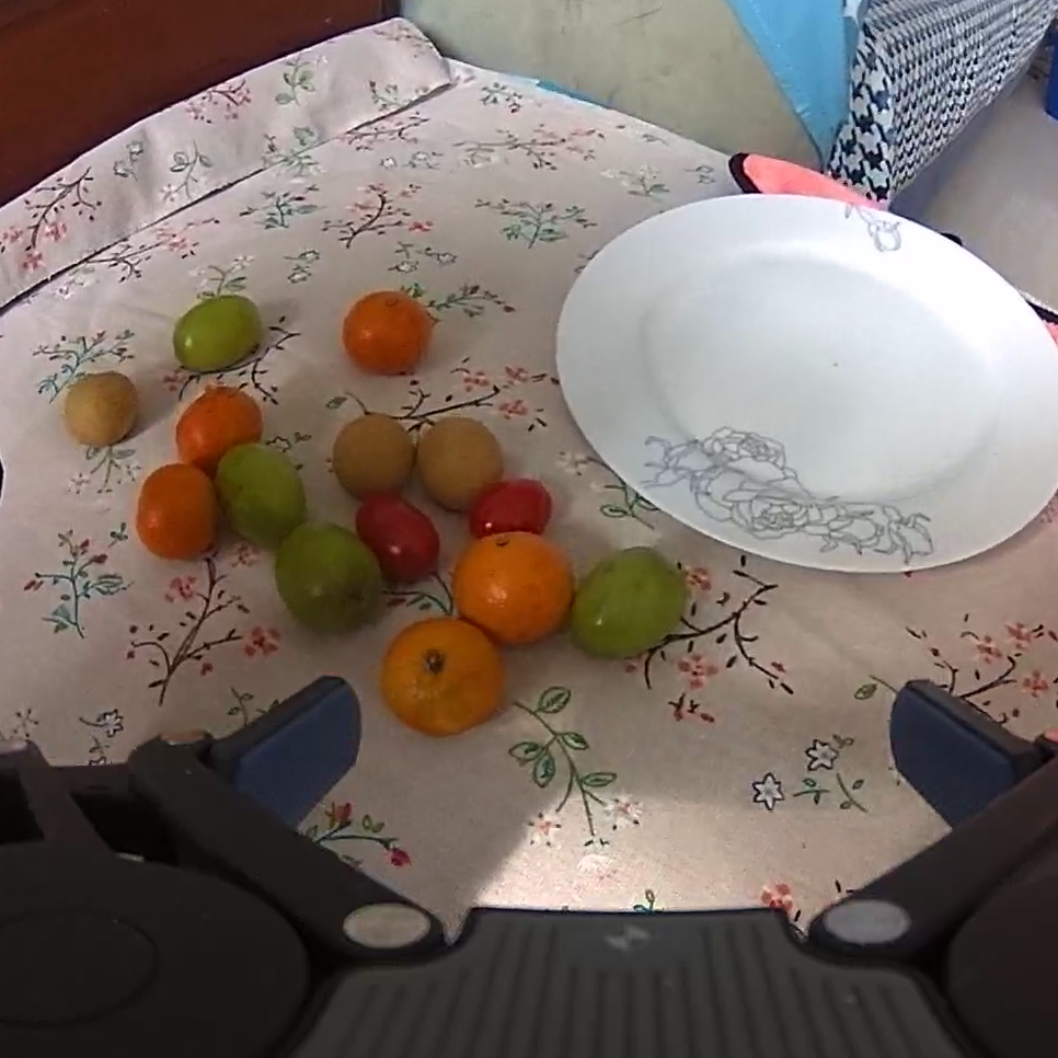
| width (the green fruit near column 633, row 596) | 3.4 cm. |
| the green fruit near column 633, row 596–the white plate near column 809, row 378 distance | 13.3 cm. |
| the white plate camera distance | 30.6 cm. |
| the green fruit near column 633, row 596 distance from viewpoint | 21.8 cm. |
